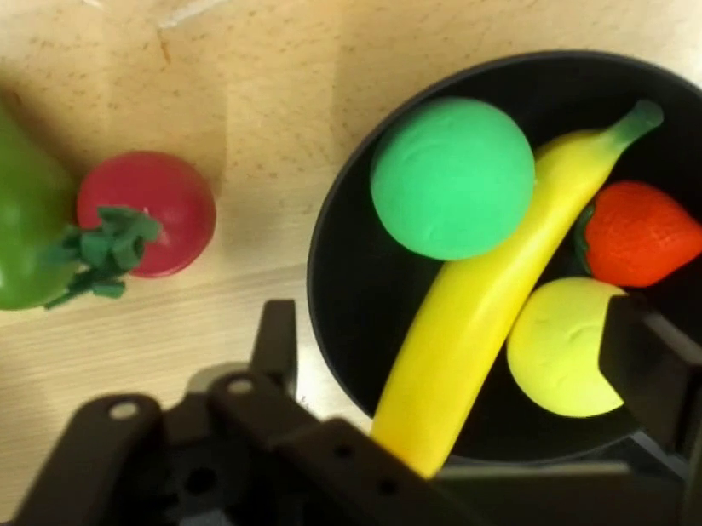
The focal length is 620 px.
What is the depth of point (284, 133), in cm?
26.9
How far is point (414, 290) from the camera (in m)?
0.302
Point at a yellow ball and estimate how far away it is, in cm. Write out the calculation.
Location: (562, 349)
Edges: (564, 416), (566, 277)
Size in pixels = √((566 − 564)² + (416 − 277)²) = 139 px
Physical size ≈ 5.9 cm
Distance from the camera = focal length × physical size / size in pixels = 620 × 5.9 / 139 = 26.3 cm
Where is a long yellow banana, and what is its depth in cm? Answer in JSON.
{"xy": [489, 306], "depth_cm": 24.8}
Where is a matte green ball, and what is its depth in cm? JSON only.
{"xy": [451, 179], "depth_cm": 21.0}
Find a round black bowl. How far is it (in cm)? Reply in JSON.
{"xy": [362, 298], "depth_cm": 27.9}
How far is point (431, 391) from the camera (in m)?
0.246
